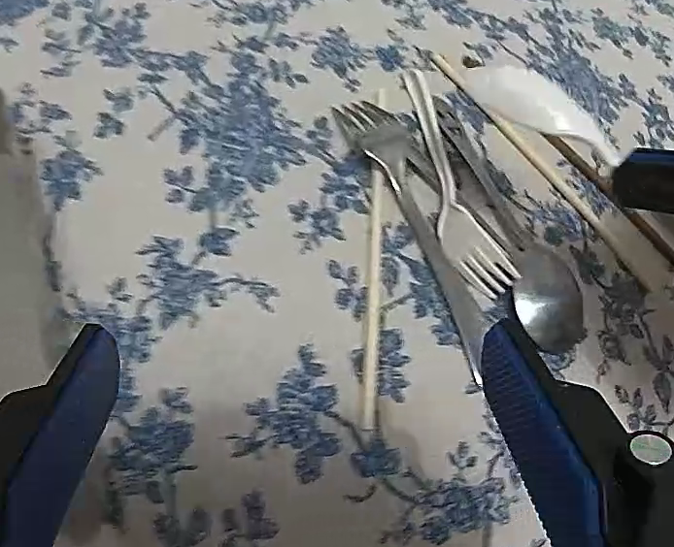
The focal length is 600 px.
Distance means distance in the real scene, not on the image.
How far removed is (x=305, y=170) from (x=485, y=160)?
100mm

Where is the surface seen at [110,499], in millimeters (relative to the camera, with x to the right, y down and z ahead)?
(-83, 89, 205)

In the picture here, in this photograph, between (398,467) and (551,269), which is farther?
(551,269)

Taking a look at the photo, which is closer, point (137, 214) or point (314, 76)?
point (137, 214)

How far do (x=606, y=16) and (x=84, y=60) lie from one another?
39.6 centimetres

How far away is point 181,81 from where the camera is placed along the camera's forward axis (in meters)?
0.318

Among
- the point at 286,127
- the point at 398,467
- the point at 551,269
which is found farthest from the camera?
the point at 286,127

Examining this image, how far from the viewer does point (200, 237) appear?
0.269 meters

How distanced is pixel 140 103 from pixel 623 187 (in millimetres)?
247

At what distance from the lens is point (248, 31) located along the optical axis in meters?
0.349

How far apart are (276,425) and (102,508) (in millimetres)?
76

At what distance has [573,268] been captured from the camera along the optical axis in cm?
28.7

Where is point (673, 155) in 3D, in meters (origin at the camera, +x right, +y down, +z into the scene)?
(0.129, -0.040, 0.198)

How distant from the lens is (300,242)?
275mm

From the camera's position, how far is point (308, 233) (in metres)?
0.278

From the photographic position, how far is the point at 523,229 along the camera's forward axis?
0.291 m

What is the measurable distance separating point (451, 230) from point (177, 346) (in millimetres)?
141

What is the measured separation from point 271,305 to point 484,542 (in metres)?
0.134

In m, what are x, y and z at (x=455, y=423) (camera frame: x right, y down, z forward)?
(0.049, 0.063, 0.240)

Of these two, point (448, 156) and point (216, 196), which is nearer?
point (216, 196)

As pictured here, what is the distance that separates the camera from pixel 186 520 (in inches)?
8.10

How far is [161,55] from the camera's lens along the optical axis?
32.6 centimetres

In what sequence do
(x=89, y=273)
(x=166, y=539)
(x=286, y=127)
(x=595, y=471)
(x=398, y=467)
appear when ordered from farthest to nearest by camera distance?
(x=286, y=127)
(x=89, y=273)
(x=398, y=467)
(x=166, y=539)
(x=595, y=471)
